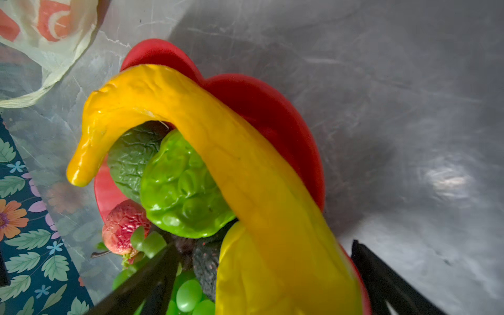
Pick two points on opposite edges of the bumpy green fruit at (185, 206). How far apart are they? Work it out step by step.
Physical span ≈ 5.3 cm
Edges: (155, 154), (203, 237)
Apparent span = √((203 − 155)² + (237 − 154)²) = 96 px
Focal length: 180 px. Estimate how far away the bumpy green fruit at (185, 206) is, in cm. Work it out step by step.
Depth = focal length × physical span ÷ apparent span = 180 × 5.3 ÷ 96 = 9.9 cm
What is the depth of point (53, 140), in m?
0.35
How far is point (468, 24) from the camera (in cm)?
7.8
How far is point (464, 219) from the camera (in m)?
0.10
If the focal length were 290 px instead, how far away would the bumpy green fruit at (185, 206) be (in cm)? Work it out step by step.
Depth = focal length × physical span ÷ apparent span = 290 × 5.3 ÷ 96 = 16.0 cm
